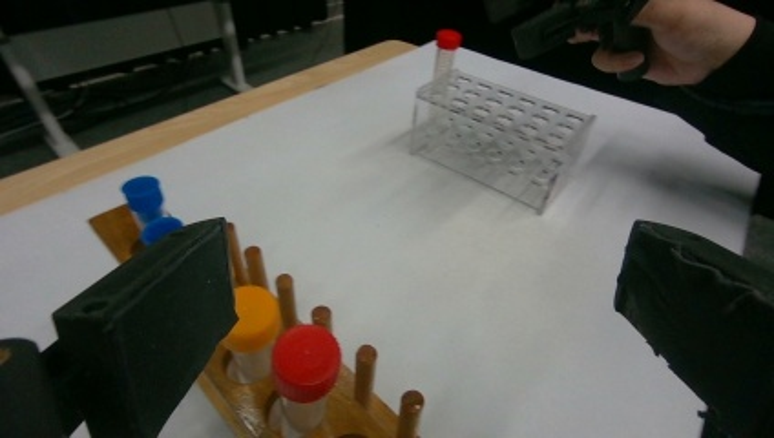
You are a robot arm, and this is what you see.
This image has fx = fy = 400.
If pixel size alone were used to judge real size, would that method overestimate or underestimate the red cap at (307, 351) relative to the red-capped test tube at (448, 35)?
=> Overestimate.
Suppose the camera were aimed squarely at the red-capped test tube. Which way, left or right, should it pan to center the red cap at (307, 351)?
=> Left.
If a function returns true when its first argument is nearer the camera, does `check(the red-capped test tube, the red cap at (307, 351))` return true?
=> No.
If the red cap at (307, 351) and the red-capped test tube swapped places, would the red cap at (307, 351) end up farther left in the picture?
=> No.
